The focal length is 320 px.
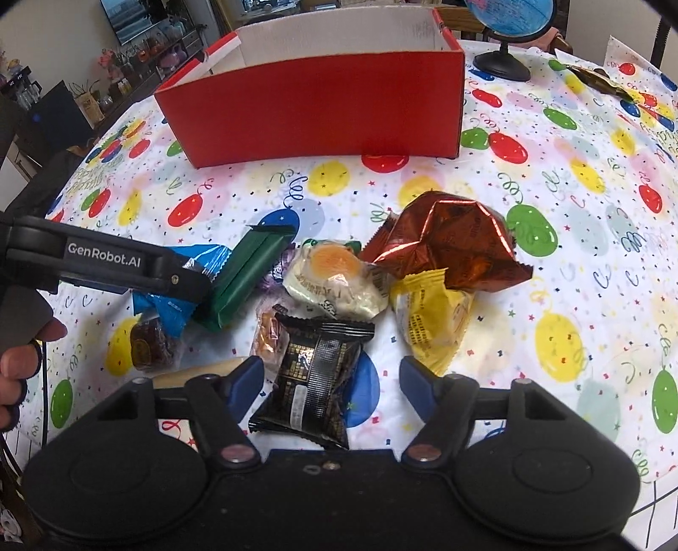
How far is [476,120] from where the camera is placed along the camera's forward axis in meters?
0.283

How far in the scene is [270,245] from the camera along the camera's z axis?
20.8 cm

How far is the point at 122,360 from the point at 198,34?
466.2cm

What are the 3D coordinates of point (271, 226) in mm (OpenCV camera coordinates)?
(-44, -44, 219)

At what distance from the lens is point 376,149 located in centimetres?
26.5

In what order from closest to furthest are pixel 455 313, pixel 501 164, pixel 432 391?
pixel 432 391 → pixel 455 313 → pixel 501 164

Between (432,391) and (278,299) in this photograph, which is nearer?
(432,391)

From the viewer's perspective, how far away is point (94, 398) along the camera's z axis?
194mm

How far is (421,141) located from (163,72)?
3627mm

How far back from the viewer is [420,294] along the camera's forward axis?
0.152m

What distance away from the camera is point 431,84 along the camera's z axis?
0.193 metres

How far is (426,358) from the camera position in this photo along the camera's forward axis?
163 mm

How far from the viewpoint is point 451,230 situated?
0.160m

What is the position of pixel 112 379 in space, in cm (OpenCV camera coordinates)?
(-17.7, 7.3, 20.0)

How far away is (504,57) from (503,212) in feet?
1.154

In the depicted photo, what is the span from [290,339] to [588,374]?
7.44 inches

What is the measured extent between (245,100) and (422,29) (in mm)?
262

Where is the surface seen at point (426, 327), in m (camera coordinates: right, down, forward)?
(0.047, 0.020, 0.153)

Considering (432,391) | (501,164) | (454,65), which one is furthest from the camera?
(501,164)

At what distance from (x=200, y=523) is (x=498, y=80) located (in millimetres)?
515

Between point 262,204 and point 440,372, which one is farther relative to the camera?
point 262,204

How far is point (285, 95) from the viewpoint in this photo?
220 millimetres

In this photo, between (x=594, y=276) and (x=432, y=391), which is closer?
(x=432, y=391)
